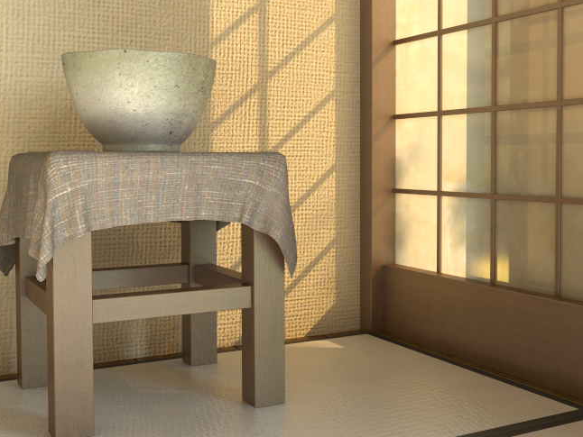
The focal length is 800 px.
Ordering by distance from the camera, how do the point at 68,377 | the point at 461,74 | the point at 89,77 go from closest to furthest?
the point at 68,377, the point at 89,77, the point at 461,74

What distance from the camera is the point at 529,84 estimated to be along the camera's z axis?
6.88 feet

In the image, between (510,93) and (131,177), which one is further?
(510,93)

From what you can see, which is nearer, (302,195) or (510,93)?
(510,93)

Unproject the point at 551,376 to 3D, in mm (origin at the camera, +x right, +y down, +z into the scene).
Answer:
(661, 401, 2001)

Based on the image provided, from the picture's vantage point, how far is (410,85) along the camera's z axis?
2.59 m

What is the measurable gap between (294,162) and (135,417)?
106 centimetres

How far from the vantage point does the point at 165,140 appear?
6.23 feet

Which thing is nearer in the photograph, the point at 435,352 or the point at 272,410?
the point at 272,410

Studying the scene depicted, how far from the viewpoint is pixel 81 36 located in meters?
2.29

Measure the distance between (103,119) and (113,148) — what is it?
3.3 inches

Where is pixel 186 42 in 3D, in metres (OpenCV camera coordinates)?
(-0.31, -0.53, 2.42)

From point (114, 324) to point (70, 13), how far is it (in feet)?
2.93

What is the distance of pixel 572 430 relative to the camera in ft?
5.48

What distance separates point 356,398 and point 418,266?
762 mm

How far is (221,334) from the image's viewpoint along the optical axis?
8.31ft

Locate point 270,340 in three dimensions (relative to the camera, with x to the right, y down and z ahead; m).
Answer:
(-0.05, 0.28, 1.88)

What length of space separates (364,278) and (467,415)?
98 centimetres

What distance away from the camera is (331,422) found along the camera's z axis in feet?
5.79

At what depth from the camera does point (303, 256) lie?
104 inches

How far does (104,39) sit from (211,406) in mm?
1097

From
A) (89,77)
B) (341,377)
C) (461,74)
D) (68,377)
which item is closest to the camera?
(68,377)

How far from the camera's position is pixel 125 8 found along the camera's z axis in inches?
92.0
